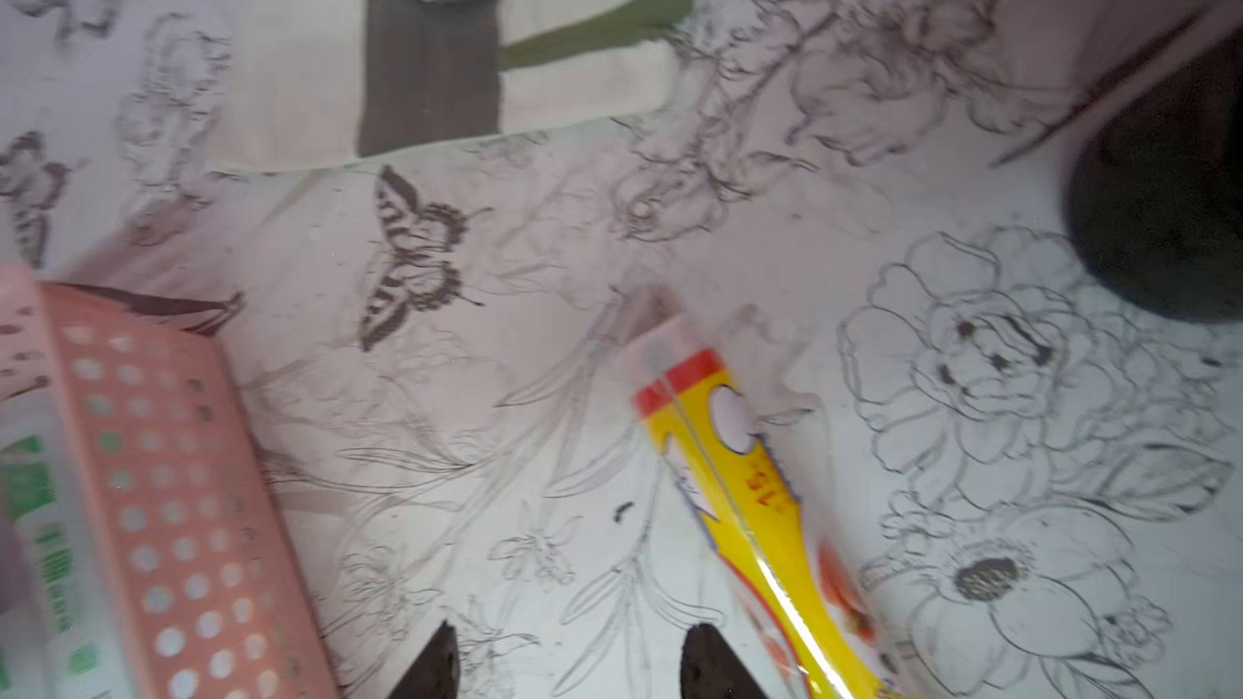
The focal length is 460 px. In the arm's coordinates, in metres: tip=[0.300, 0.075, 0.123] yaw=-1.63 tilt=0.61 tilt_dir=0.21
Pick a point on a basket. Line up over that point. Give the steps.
Basket: pixel (179, 507)
Where the gripper would land: (622, 546)
Error right in the picture ~ -0.176 m
Error up in the picture ~ 0.017 m
Picture right, in the arm's axes = (cos(yaw), sin(yaw)) = (cos(-1.63), sin(-1.63)) = (-0.059, -0.998)
Picture up, in the arm's axes = (-sin(yaw), cos(yaw)) = (0.998, -0.059)
Move = error right * picture right + error up * picture up = -0.176 * (-0.059, -0.998) + 0.017 * (0.998, -0.059) = (0.027, 0.175) m
New position = tip + move = (0.300, 0.075) + (0.027, 0.175) = (0.327, 0.250) m
Length of the move = sqrt(0.027**2 + 0.175**2) = 0.177 m
Lined up to begin with (within 0.02 m)? 0.177 >= 0.02, so no
